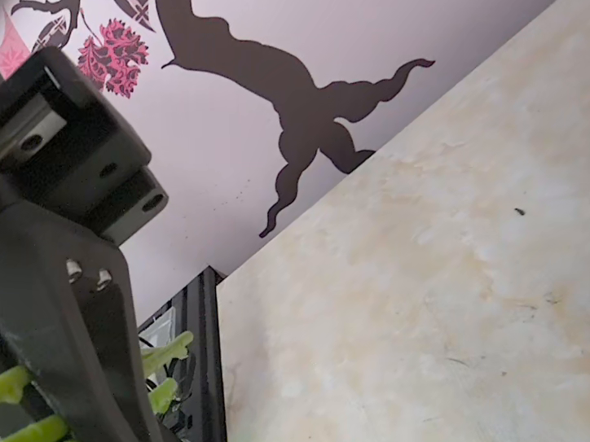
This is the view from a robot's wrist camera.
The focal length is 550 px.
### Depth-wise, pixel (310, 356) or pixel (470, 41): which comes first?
pixel (310, 356)

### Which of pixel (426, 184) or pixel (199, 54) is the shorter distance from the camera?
pixel (426, 184)

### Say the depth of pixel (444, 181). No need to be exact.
541 millimetres

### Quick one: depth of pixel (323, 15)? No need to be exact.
660 millimetres

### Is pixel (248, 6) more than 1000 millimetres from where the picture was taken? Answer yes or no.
no

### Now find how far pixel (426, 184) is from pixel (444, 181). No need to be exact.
17 millimetres

